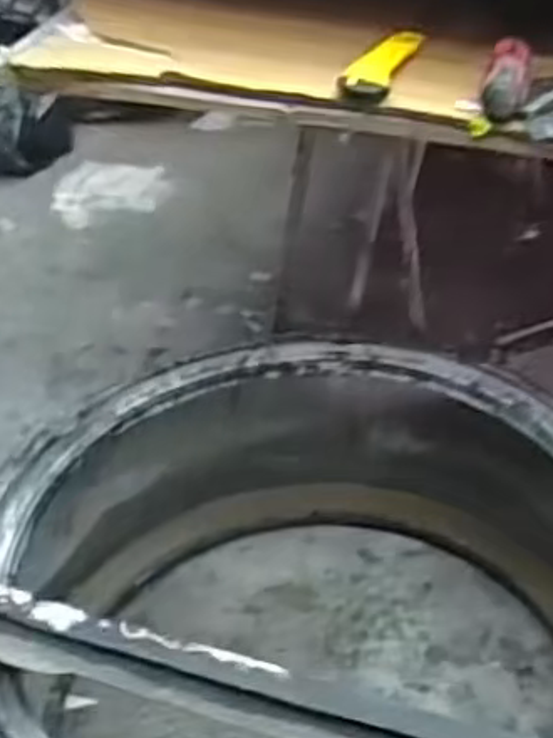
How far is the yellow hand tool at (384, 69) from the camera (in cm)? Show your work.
Opposite edges: (402, 30), (352, 101)
True span parallel to the image plane ≈ 6.6 cm
Apparent span = √((402 - 352)² + (101 - 30)²) = 87 px
Focal length ≈ 980 px
Depth = focal length · true span / apparent span = 980 · 6.6 / 87 = 74.3 cm
